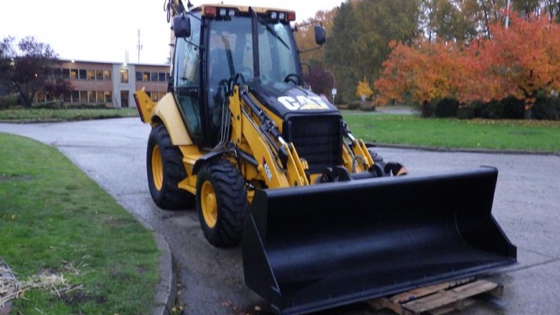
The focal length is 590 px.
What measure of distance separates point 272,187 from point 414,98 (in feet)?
92.8

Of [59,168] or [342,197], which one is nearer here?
[342,197]

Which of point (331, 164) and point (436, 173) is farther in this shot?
point (331, 164)

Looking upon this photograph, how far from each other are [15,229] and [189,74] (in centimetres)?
296

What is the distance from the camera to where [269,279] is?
4698 millimetres

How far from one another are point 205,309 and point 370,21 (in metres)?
54.1

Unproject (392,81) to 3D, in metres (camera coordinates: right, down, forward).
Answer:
(6.16, -4.17, 32.54)

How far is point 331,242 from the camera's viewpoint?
5394mm

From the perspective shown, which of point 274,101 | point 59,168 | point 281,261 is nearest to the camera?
point 281,261

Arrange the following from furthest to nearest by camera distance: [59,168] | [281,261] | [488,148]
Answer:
[488,148], [59,168], [281,261]

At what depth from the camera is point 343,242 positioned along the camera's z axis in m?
5.44

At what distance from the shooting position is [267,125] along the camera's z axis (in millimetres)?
6484

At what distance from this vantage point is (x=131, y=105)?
221ft

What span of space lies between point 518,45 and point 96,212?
21.1m

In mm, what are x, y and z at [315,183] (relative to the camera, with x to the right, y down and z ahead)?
(376, 274, 6344)

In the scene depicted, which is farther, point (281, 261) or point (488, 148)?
point (488, 148)

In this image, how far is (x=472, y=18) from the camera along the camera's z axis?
5283 centimetres

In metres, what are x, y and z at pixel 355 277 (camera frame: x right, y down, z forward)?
(0.65, 1.03, 5.08)

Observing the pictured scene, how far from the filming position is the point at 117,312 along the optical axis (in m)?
4.57

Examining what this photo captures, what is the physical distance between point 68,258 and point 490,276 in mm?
4174

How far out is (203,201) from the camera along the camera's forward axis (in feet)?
22.9

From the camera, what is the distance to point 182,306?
521cm

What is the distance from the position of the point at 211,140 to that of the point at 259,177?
138 centimetres
